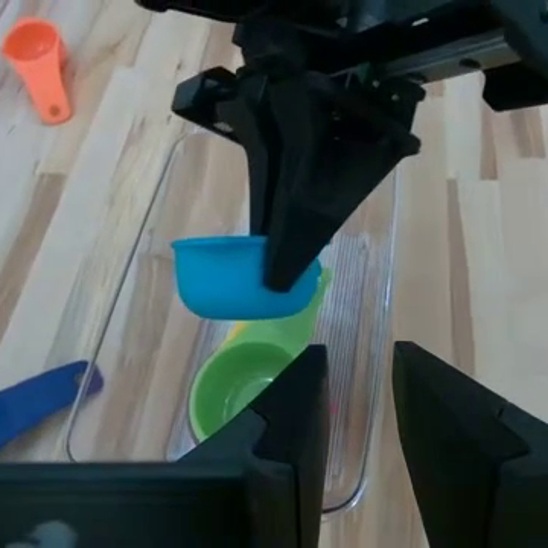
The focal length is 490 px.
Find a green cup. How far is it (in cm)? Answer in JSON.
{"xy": [253, 356], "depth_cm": 32.1}
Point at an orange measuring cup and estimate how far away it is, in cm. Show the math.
Location: (32, 47)
Edges: (24, 81), (65, 57)
Size in pixels = √((65 - 24)² + (81 - 57)²) = 48 px
True size ≈ 4.9 cm
Distance from the camera = focal length × true size / size in pixels = 490 × 4.9 / 48 = 50.0 cm
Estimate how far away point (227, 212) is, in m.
0.44
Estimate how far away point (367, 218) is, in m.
0.42
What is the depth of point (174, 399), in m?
0.37
